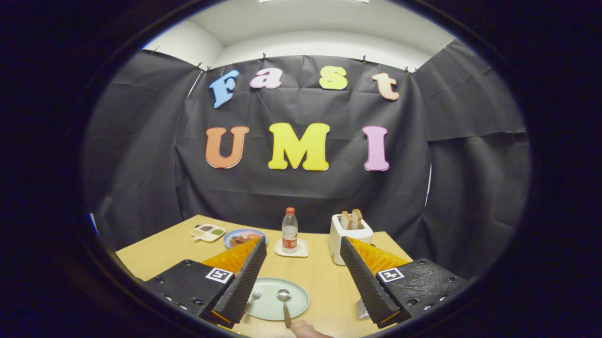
What's the z-distance of the table near 324,281 from the camera?
A. 52 cm
B. 24 cm
C. 78 cm
D. 35 cm
D
Can you tell if the point at 338,159 is closer to the camera than the point at 356,217?
A. No
B. Yes
A
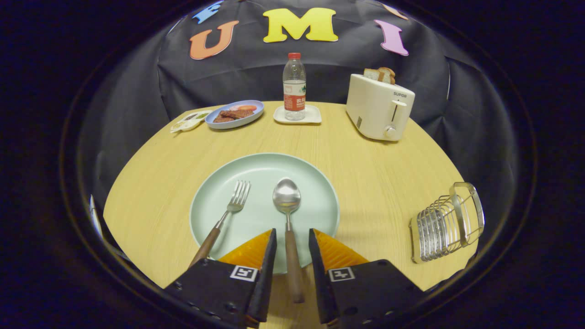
What's the z-distance of the toaster near 379,107 from the camera?
A. 66 cm
B. 42 cm
C. 26 cm
D. 17 cm
C
Can you tell if the fork near 210,239 is closer to the camera than the green plate near 315,192?
A. Yes
B. No
A
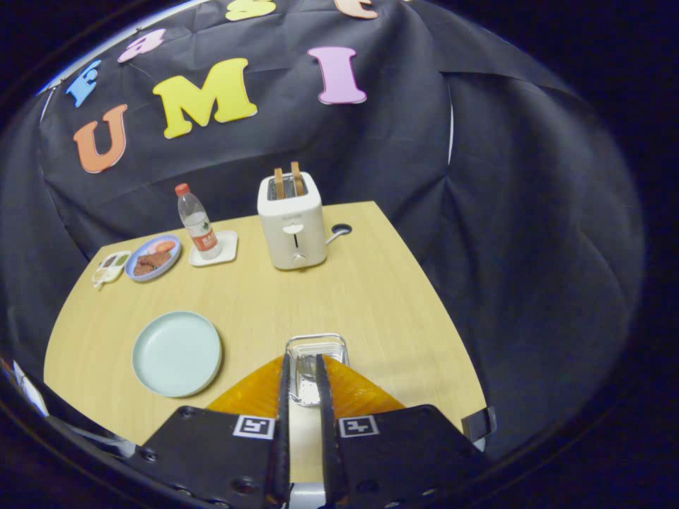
What's the z-distance of the point at 298,252 from the camera?
A. 24 cm
B. 46 cm
B
Can you tell if the point at 282,220 is closer to the camera than the point at 427,260?
A. Yes
B. No
A
